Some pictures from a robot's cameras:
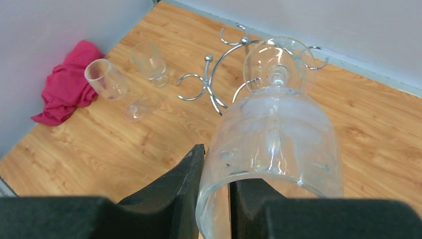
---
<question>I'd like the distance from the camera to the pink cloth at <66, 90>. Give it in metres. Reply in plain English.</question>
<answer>Estimated at 0.755 metres.</answer>
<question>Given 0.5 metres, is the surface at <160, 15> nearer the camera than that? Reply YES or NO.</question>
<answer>NO</answer>
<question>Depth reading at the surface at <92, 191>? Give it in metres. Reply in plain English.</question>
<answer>The camera is 0.639 metres from the surface at <92, 191>.</answer>
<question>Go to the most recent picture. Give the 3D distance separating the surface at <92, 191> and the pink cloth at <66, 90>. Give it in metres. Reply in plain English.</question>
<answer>Somewhere around 0.298 metres.</answer>
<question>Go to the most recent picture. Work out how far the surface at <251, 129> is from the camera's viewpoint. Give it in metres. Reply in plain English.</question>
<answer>It's roughly 0.117 metres from the lens.</answer>
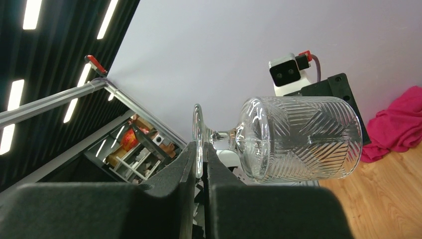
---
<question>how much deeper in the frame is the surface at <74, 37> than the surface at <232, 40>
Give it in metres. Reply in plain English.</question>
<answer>About 1.565 metres.</answer>
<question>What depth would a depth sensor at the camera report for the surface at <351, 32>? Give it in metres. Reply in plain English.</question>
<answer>Estimated at 0.636 metres.</answer>
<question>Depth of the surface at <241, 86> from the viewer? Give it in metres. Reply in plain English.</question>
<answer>It's about 0.792 metres away.</answer>
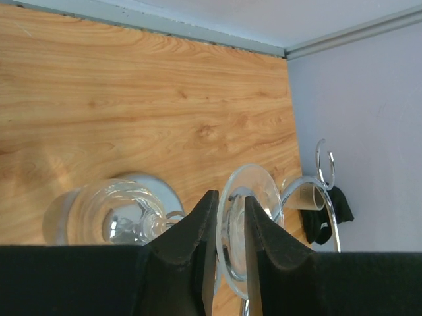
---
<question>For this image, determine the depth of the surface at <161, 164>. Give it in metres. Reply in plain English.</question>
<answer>Looks like 0.406 metres.</answer>
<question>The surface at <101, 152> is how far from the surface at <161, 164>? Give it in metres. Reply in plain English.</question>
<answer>Approximately 0.089 metres.</answer>
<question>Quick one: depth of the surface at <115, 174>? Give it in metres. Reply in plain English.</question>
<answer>That's 0.353 metres.</answer>
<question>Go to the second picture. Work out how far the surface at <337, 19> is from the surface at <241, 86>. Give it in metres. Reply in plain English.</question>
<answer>That's roughly 0.353 metres.</answer>
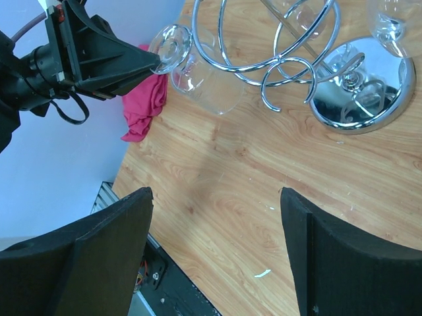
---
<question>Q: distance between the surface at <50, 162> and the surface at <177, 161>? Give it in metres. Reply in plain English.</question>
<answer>Just about 0.375 metres.</answer>
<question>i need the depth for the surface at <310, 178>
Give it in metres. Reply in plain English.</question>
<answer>Around 0.431 metres.</answer>
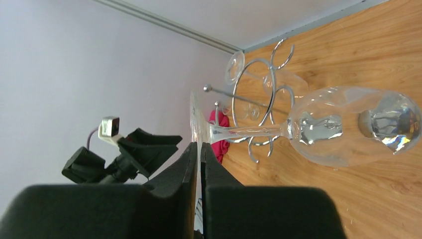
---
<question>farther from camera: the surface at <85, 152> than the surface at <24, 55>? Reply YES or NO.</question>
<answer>NO</answer>
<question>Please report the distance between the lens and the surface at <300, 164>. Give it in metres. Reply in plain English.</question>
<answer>The surface at <300, 164> sits about 0.522 metres away.</answer>
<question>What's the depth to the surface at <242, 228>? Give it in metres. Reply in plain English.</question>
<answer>The depth is 0.029 metres.</answer>
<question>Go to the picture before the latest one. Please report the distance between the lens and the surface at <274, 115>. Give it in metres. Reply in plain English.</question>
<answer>About 0.503 metres.</answer>
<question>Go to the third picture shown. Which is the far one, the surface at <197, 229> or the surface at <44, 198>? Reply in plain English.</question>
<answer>The surface at <44, 198> is the more distant one.</answer>
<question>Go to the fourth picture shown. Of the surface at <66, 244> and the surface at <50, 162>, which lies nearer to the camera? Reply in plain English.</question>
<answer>It looks like the surface at <66, 244> is nearer.</answer>
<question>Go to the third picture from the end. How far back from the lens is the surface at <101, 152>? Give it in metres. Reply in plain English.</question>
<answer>Depth: 0.342 metres.</answer>
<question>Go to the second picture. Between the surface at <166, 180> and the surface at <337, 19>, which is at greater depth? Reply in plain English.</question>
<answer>The surface at <337, 19>.</answer>
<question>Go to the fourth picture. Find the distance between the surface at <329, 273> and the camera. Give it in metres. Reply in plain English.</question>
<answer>It's 0.076 metres away.</answer>
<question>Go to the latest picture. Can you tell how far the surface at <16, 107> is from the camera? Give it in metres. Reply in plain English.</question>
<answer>Approximately 0.754 metres.</answer>
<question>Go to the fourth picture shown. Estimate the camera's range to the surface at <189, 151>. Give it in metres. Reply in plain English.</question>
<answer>The surface at <189, 151> sits about 0.645 metres away.</answer>
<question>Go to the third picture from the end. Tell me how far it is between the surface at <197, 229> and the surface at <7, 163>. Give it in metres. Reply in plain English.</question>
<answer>Just about 0.259 metres.</answer>
